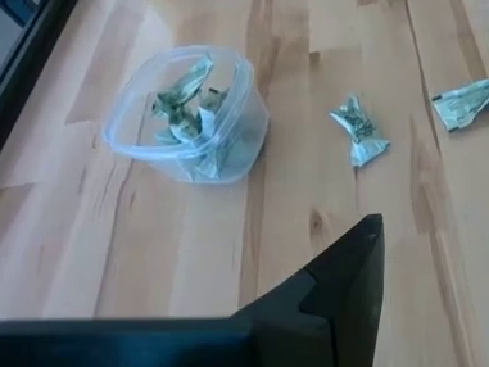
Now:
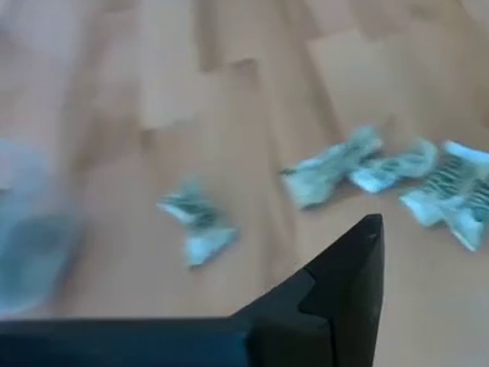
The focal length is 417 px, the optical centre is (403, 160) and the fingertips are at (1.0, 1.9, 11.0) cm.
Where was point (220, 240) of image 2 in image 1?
[378, 148]
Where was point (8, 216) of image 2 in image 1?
[228, 110]
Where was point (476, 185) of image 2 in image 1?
out of view
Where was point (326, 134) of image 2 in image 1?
[471, 67]
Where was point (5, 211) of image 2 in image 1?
[227, 106]
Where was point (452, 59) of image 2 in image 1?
out of view
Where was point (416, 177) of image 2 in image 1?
out of view
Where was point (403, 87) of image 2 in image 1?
out of view
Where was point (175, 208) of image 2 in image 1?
[341, 118]
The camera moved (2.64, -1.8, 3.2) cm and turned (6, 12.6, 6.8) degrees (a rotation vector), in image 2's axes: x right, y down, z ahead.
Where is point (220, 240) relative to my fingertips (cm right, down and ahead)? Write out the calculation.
Match in image 1: (378, 148)
Lens distortion: small
With the camera's turn undone = (378, 148) rotated by (-6, -12.6, -6.8) degrees = (284, 201)
Disparity in x = 284 − 220 = 64 px
Pixels from centre = 284 − 403 = -119 px
Depth = (focal length × move right − pixels from centre × move ahead) / disparity = (417 × 2.64 − (-119) × 3.2) / 64 = (1100.88 − (-380.8)) / 64 = 1481.68 / 64 = 23.2 cm
Right of the camera = (x − centre x) × depth / focal length = (220 − 403) × 23.2 / 417 = -10.2 cm
Down from the camera = (y − centre y) × depth / focal length = (240 − 160) × 23.2 / 417 = 4.5 cm
From the fingertips = (right, down, depth) − fingertips = (-10.2, 4.5, 23.2) − (1.0, 1.9, 11.0) = (-11.2, 2.6, 12.2) cm
Between the fingers? no
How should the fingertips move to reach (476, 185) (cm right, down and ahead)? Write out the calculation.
Match in image 1: out of view, so can't triangulate
Depth by eye ≈ 23.4 cm
Right of the camera = (x − centre x) × depth / focal length = (476 − 403) × 23.4 / 417 = 4.1 cm
Down from the camera = (y − centre y) × depth / focal length = (185 − 160) × 23.4 / 417 = 1.4 cm
From the fingertips = (right, down, depth) − fingertips = (4.1, 1.4, 23.4) − (1.0, 1.9, 11.0) = (3.1, -0.5, 12.4) cm
Between the fingers? no
